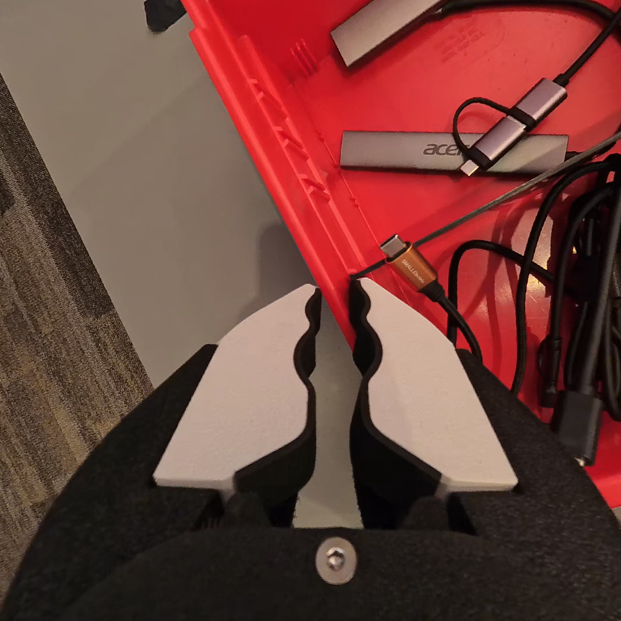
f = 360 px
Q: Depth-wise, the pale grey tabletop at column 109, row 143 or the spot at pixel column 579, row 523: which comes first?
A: The spot at pixel column 579, row 523 is the nearer one.
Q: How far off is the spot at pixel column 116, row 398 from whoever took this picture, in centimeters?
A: Depth: 131.8 centimeters.
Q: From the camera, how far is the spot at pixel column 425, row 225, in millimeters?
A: 209 millimeters.
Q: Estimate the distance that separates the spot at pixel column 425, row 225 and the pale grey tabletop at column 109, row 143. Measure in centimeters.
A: It comes to 24.1 centimeters.
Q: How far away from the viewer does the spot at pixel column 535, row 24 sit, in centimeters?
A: Somewhere near 17.8 centimeters.
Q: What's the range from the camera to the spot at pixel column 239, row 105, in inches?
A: Roughly 5.3 inches from the viewpoint.
